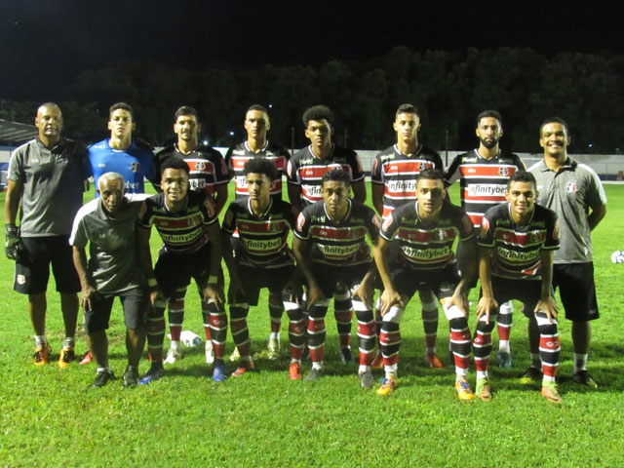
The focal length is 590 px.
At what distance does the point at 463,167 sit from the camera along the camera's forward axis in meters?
5.18

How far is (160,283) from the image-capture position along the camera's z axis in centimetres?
488

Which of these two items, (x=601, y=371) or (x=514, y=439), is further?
(x=601, y=371)

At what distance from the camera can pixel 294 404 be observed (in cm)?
420

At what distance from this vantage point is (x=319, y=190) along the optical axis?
5.27 metres

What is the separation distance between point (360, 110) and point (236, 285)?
192 feet

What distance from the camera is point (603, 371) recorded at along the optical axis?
4.92 meters

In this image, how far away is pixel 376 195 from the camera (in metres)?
5.49

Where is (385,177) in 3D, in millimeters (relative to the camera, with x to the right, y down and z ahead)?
(665, -507, 5289)

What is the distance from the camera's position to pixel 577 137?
58156 millimetres

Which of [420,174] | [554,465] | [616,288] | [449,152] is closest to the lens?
[554,465]

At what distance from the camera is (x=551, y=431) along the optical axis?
3.77 m

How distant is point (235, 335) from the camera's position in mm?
4949

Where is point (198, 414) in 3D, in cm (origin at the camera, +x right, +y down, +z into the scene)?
(-78, 124, 402)

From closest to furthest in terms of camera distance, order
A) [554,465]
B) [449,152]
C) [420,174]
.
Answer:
[554,465], [420,174], [449,152]

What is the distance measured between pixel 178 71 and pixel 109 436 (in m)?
66.6

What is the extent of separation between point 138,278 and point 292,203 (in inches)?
61.0

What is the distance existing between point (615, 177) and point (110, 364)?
51.3 metres

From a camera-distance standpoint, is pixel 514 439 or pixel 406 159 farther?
pixel 406 159

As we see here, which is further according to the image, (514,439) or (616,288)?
(616,288)

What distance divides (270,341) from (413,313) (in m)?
2.17

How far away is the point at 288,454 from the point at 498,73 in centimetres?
6287

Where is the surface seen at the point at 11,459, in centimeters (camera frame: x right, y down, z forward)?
(-176, 132, 342)
